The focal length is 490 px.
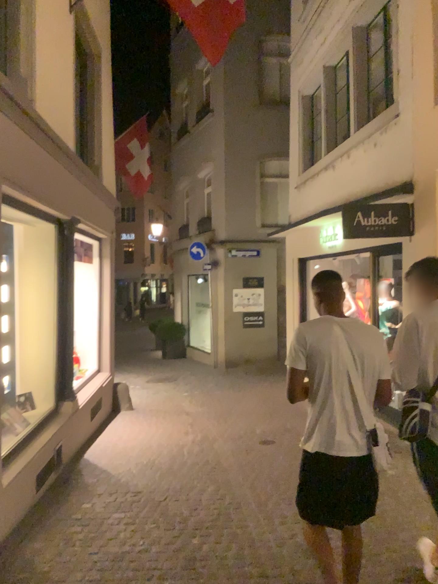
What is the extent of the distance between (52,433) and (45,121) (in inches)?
113

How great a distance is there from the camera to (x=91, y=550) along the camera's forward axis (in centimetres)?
319

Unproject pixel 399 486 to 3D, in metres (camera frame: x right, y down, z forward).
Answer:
(1.54, 1.70, 4.16)

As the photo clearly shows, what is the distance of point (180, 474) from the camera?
4.61 m

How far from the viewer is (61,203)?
4.71m

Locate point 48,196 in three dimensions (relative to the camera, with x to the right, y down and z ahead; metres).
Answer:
(-1.49, -0.78, 4.28)

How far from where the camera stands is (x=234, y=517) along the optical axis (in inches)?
146

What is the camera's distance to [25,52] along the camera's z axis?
12.7 feet

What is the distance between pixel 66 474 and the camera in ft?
14.8

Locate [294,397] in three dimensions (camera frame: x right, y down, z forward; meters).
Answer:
(0.37, 0.54, 2.35)

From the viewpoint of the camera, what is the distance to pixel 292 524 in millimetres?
3646

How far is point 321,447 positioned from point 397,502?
2.01 metres

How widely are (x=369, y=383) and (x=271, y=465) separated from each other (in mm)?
2895

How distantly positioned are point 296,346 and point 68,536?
2248 millimetres

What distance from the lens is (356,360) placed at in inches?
91.0

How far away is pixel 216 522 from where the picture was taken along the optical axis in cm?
363
